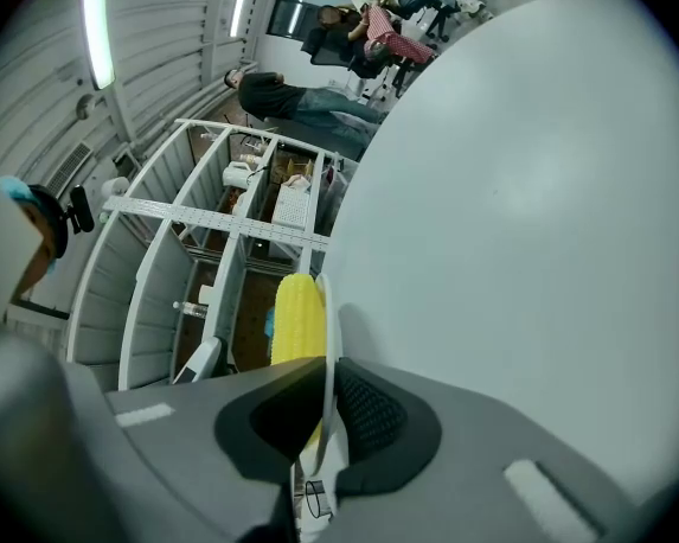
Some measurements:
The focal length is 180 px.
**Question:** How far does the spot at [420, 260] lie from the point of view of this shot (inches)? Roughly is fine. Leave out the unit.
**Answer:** 4

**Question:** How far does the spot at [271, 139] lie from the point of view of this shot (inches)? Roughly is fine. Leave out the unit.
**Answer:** 47

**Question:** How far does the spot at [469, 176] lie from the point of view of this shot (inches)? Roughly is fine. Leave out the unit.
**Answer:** 3

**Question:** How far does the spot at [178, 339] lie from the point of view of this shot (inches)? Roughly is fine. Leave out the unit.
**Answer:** 39

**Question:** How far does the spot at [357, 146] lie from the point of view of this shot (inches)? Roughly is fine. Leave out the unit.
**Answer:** 75

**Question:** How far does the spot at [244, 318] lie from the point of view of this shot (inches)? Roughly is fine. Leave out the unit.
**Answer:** 50

